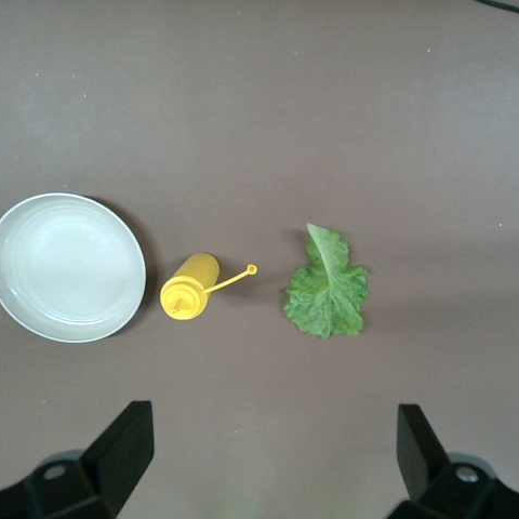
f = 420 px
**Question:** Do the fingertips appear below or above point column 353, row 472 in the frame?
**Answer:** Above.

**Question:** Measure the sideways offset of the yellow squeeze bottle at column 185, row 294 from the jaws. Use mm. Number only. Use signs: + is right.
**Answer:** -108

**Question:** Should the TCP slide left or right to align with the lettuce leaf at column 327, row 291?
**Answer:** right

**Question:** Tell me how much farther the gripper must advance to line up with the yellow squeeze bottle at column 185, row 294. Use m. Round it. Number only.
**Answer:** 0.26

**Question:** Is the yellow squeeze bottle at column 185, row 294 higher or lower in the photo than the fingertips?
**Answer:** Higher.

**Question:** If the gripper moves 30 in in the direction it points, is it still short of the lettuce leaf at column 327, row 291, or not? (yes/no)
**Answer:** No.

